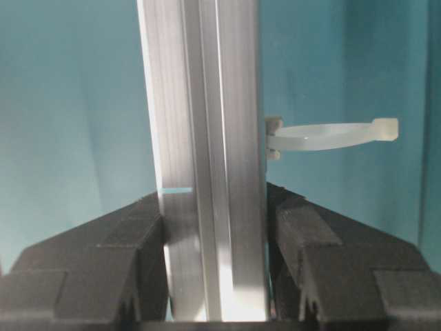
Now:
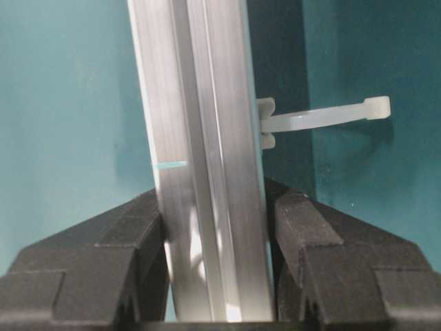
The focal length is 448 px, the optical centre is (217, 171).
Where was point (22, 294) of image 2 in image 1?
on the gripper
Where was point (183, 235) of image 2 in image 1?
moved
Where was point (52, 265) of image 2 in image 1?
on the gripper
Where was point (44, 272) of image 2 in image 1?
on the gripper
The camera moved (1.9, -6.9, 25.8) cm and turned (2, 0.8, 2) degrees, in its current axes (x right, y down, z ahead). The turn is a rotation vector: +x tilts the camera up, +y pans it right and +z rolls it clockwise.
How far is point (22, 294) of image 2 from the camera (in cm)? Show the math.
In image 1: it moves with the camera, so can't triangulate
Depth ≈ 7.3 cm
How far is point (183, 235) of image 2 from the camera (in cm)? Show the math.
In image 1: it moved, so can't triangulate
Depth ≈ 11.5 cm
